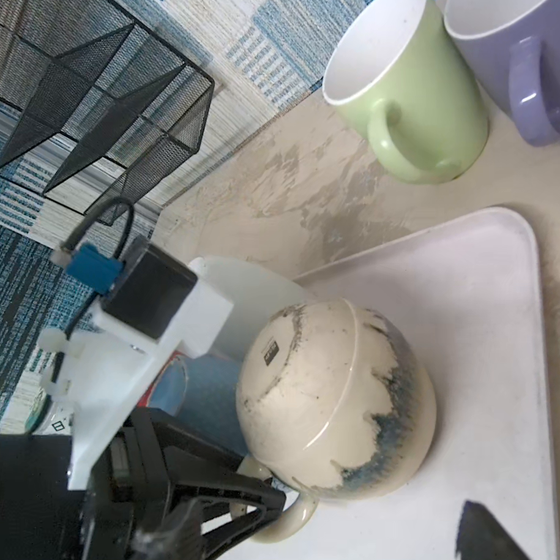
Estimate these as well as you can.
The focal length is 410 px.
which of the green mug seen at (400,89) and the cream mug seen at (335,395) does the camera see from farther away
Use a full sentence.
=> Ranking the green mug seen at (400,89) and the cream mug seen at (335,395) by depth, the farther comes out as the green mug.
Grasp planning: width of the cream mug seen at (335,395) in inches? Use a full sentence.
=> Width-wise, the cream mug seen at (335,395) comes in at 4.0 in.
